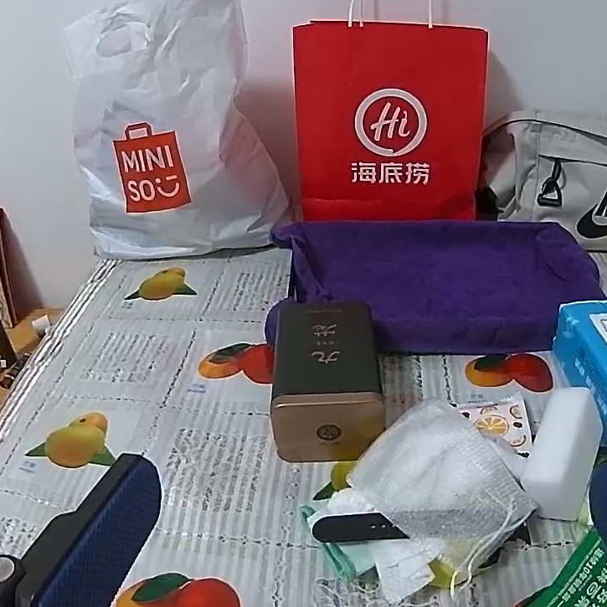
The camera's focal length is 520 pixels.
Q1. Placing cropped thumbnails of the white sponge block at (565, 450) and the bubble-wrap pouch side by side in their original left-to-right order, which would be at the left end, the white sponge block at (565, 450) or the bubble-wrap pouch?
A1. the bubble-wrap pouch

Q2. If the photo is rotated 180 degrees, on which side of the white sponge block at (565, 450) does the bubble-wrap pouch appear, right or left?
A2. right

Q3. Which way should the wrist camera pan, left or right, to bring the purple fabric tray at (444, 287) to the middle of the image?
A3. right

